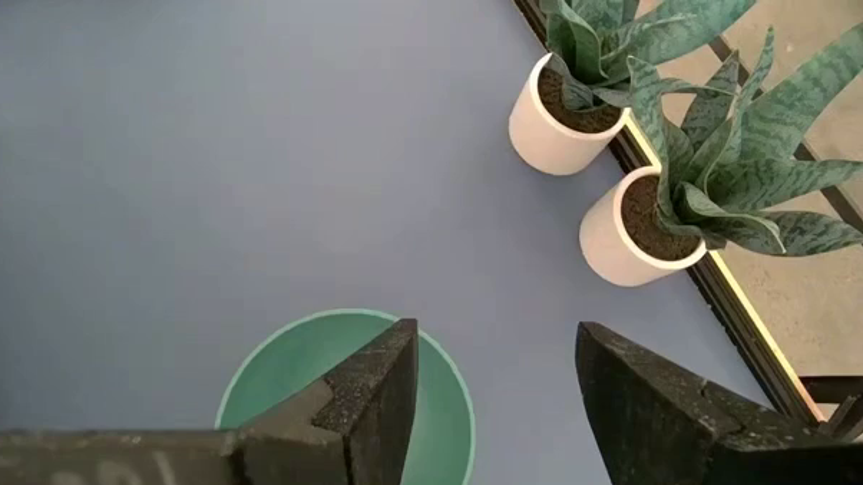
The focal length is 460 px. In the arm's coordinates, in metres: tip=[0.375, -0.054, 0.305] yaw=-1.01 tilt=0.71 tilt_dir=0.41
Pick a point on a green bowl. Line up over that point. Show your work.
Green bowl: at (310, 362)
Where the gripper would land: (428, 394)
Gap right in the picture: about -0.082 m
Gap up in the picture: about 0.021 m
Picture right, in the arm's axes = (cos(yaw), sin(yaw)) = (cos(-1.01), sin(-1.01)) = (0.532, -0.847)
Picture up, in the arm's axes = (-sin(yaw), cos(yaw)) = (0.847, 0.532)
Move = gap right * picture right + gap up * picture up = -0.082 * (0.532, -0.847) + 0.021 * (0.847, 0.532) = (-0.026, 0.081) m
Goal = tip + move = (0.375, -0.054) + (-0.026, 0.081) = (0.349, 0.027) m
Length of the move = sqrt((-0.026)^2 + 0.081^2) = 0.085 m
Lined up before the move (within 0.02 m)? 0.085 >= 0.02, so no
